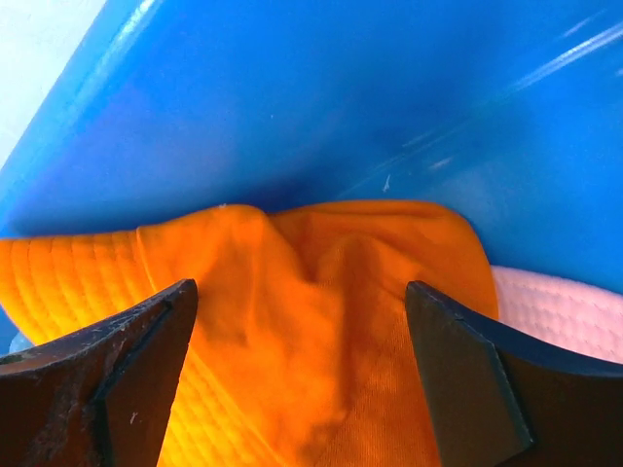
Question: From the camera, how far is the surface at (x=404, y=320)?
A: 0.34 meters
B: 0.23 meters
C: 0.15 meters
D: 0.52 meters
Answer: C

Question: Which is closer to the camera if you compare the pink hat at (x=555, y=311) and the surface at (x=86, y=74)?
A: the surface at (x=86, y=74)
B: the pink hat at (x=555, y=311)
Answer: A

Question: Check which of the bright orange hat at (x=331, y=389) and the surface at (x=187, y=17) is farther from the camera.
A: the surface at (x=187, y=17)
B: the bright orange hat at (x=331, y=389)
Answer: B

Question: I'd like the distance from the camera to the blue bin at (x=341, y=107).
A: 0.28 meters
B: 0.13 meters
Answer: B

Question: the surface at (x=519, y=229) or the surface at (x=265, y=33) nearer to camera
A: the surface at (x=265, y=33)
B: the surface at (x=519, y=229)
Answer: A

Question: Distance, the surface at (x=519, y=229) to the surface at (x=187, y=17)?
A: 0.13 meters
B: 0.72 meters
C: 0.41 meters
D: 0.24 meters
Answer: A

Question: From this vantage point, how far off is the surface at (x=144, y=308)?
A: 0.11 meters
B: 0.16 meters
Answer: A

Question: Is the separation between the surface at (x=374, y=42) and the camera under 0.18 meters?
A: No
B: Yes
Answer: B

